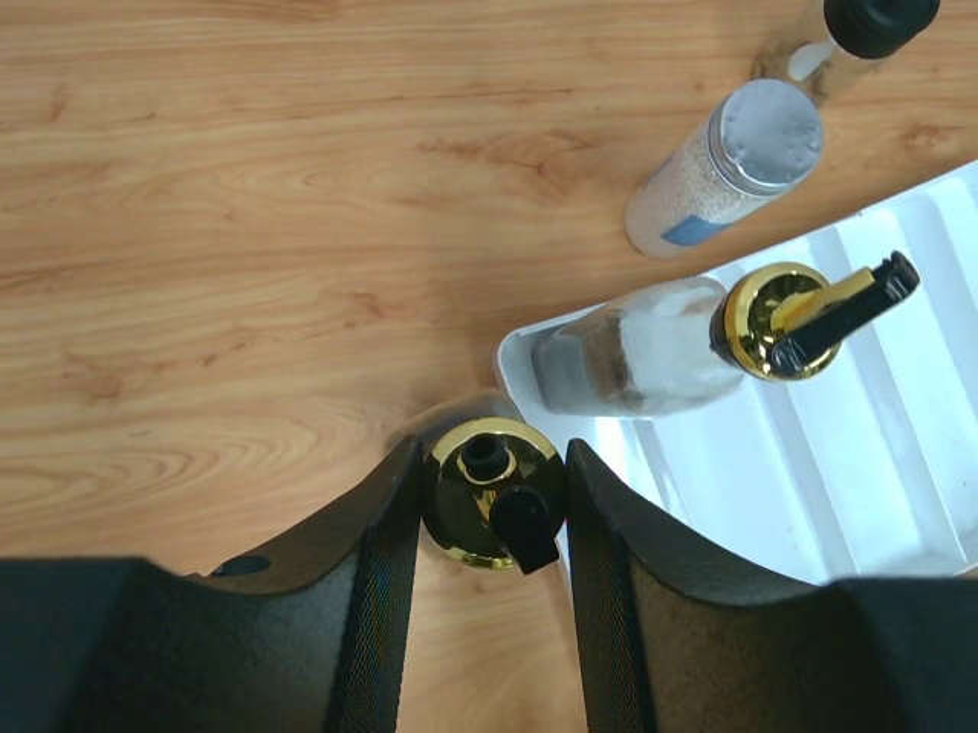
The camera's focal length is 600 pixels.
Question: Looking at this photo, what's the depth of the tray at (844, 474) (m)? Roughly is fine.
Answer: approximately 0.45 m

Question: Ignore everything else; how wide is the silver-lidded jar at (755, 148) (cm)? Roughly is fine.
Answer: approximately 5 cm

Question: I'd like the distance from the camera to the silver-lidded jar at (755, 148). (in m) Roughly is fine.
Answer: approximately 0.30 m

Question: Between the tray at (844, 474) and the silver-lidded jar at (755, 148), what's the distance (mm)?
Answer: approximately 275 mm

